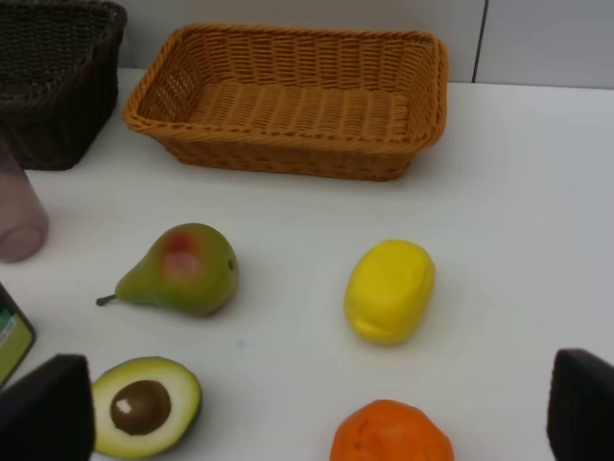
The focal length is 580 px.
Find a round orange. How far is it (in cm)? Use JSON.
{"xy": [392, 441], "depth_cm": 33.5}
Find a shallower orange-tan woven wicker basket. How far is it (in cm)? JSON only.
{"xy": [289, 155], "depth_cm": 53.4}
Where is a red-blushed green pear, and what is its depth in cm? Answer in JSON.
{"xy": [180, 272], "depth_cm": 42.6}
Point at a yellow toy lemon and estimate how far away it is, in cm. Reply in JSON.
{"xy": [389, 291], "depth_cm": 40.3}
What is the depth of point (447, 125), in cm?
61.6
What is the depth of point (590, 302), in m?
0.453
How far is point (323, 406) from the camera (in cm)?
40.7
